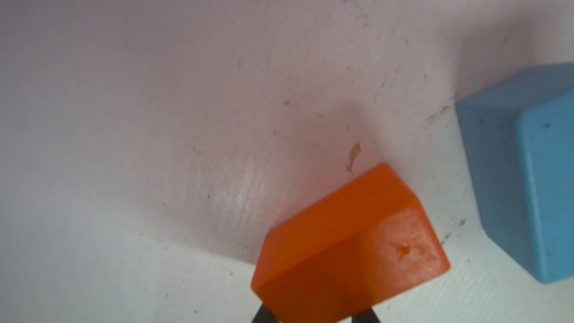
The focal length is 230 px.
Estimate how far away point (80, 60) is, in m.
0.079
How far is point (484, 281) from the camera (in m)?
0.109
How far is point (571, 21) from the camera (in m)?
0.071
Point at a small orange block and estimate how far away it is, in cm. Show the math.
Position in the image: (357, 249)
Edges: (258, 295), (424, 212)
Size in pixels = √((424 - 258)² + (295 - 212)²) = 186 px
Physical size ≈ 6.0 cm
Distance from the camera = focal length · physical size / size in pixels = 230 · 6.0 / 186 = 7.4 cm
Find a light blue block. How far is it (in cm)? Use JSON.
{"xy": [549, 126], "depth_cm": 5.7}
